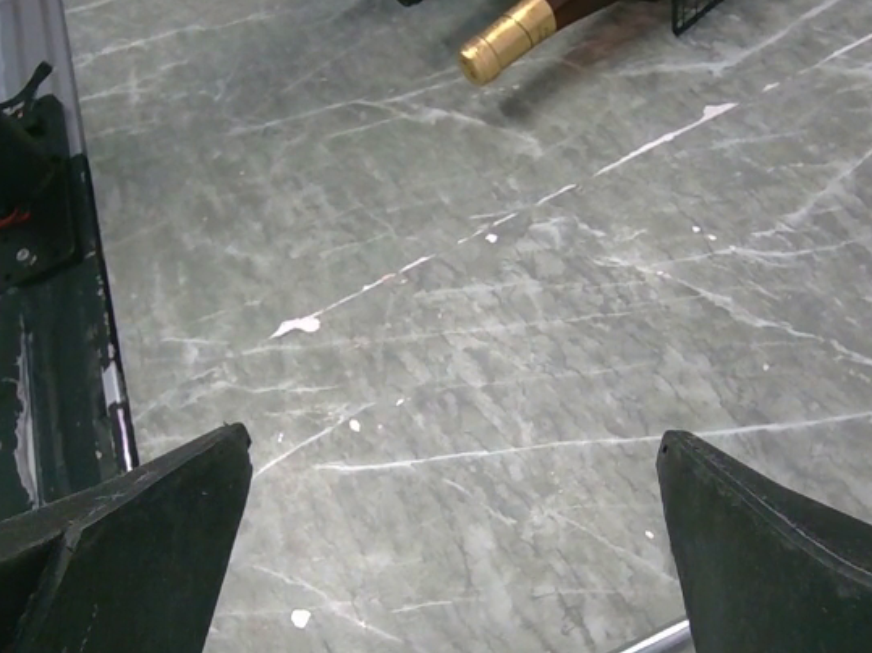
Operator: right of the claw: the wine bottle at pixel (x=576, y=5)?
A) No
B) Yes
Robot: B)
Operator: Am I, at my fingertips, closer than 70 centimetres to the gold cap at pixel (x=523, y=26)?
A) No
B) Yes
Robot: B)
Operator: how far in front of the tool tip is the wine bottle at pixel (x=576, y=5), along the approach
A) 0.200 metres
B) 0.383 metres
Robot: B)
